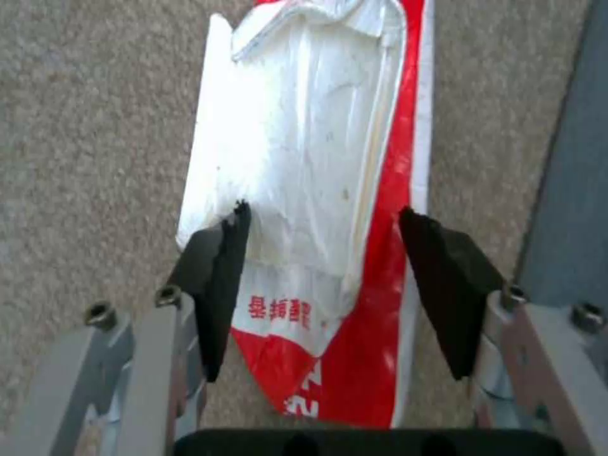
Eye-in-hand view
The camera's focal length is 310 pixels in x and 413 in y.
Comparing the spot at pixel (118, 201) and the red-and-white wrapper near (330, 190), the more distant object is the red-and-white wrapper near (330, 190).
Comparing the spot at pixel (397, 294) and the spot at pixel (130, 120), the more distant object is the spot at pixel (397, 294).
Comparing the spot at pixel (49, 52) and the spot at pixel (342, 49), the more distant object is the spot at pixel (342, 49).
